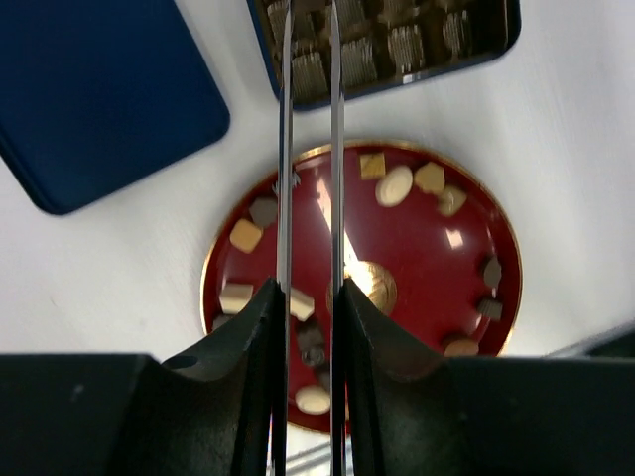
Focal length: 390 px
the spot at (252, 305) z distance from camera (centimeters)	11.3
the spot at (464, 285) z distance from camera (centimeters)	38.8
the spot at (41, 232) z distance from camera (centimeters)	34.8
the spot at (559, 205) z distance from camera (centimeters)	37.6
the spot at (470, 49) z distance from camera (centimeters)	31.8
